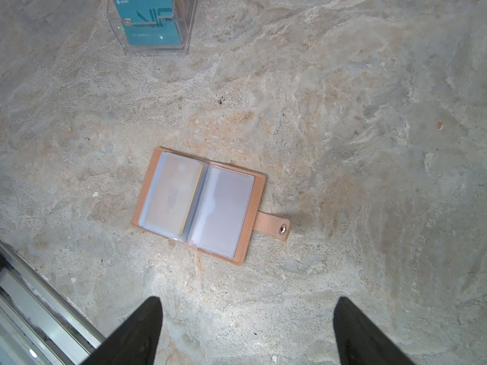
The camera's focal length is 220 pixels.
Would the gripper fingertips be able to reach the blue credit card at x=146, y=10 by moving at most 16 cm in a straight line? no
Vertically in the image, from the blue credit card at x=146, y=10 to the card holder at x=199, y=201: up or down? down
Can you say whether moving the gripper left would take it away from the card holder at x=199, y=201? no
